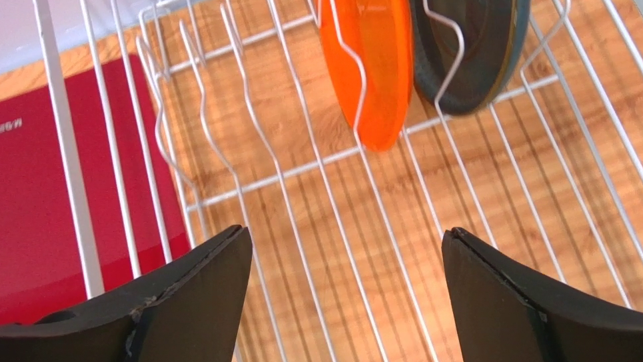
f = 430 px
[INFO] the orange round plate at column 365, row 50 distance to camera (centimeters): 24.0
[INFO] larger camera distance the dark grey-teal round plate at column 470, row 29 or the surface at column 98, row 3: surface at column 98, row 3
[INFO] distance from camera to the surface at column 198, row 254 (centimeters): 12.0
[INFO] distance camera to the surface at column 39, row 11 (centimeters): 25.3
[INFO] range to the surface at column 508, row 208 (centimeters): 29.5
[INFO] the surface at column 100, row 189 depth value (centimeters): 33.3
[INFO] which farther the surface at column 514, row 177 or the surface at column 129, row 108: surface at column 129, row 108
